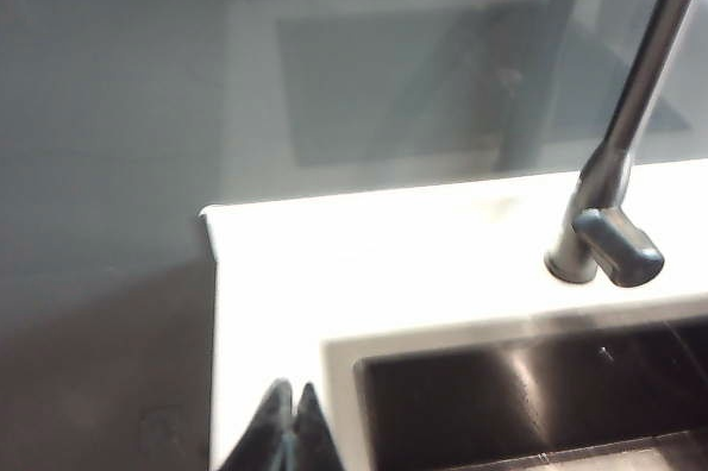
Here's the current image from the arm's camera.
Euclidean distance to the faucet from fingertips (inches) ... 16
